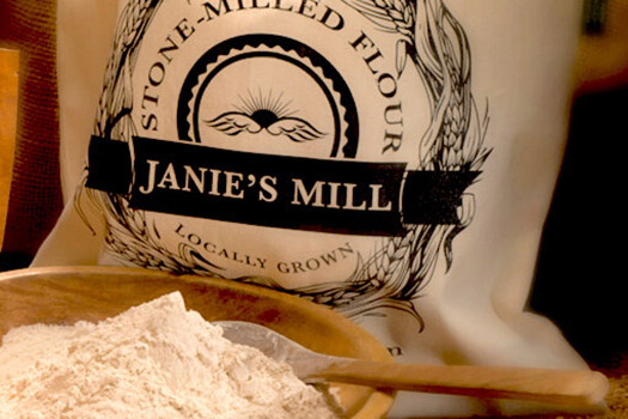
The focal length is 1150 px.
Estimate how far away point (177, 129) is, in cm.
76.5
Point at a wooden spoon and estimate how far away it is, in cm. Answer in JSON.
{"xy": [428, 375], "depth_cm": 66.9}
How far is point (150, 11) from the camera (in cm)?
77.7
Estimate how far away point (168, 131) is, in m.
0.767
